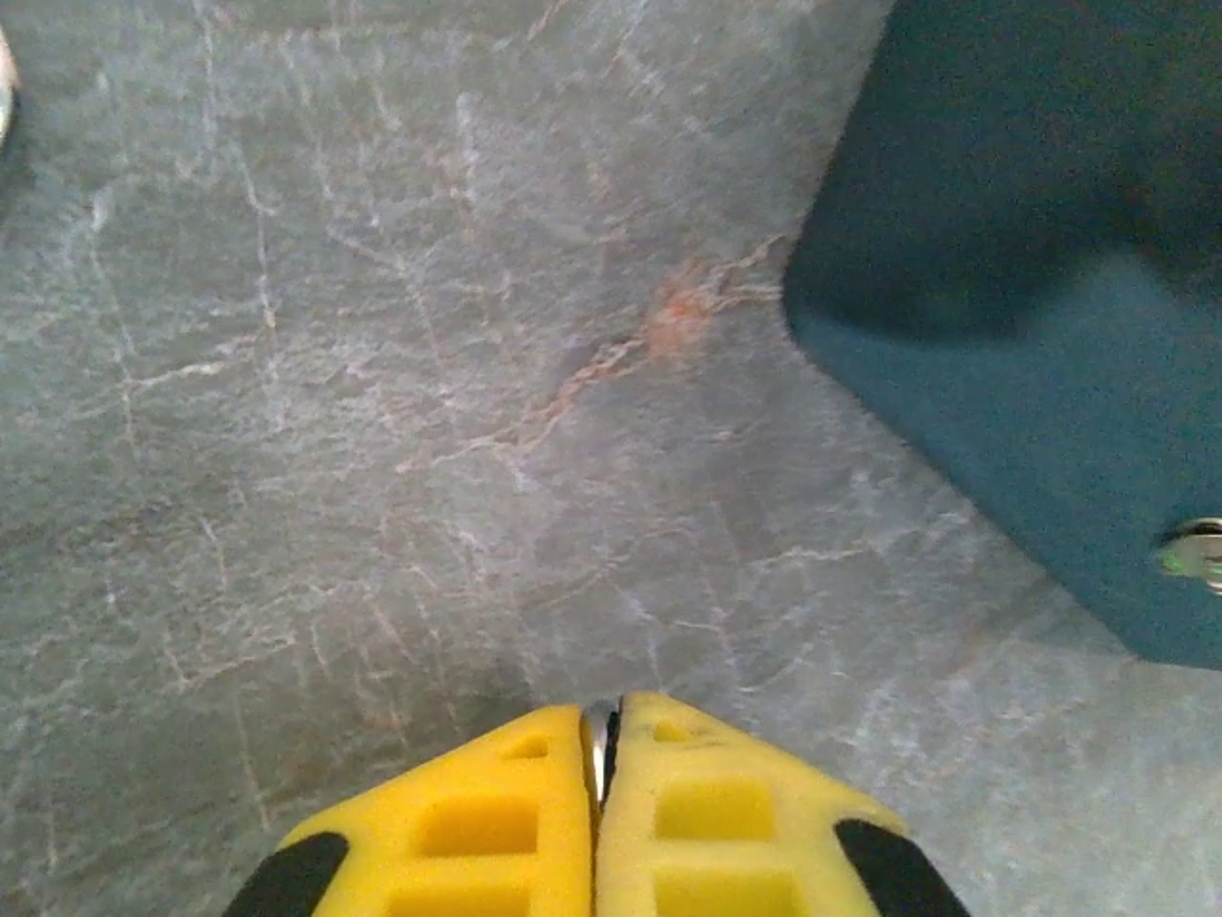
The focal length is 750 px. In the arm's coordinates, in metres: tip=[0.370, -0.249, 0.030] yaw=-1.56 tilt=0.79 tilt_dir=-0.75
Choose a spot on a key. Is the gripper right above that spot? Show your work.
Key: at (602, 742)
Going straight down, the gripper lands at: (544, 712)
Gap right in the picture ~ -0.009 m (measured parallel to the ground, though from here the point appears right of the landing spot)
Gap up in the picture ~ 0.003 m
Picture right, in the arm's axes = (cos(yaw), sin(yaw)) = (cos(-1.56), sin(-1.56)) = (0.011, -1.000)
Picture up, in the arm's axes = (-sin(yaw), cos(yaw)) = (1.000, 0.011)
Move = gap right * picture right + gap up * picture up = -0.009 * (0.011, -1.000) + 0.003 * (1.000, 0.011) = (0.003, 0.009) m
Target = tip + move = (0.370, -0.249) + (0.003, 0.009) = (0.373, -0.240) m
Distance to move = sqrt(0.003**2 + 0.009**2) = 0.009 m
Lined up (within 0.02 m)? 0.009 < 0.02, so yes
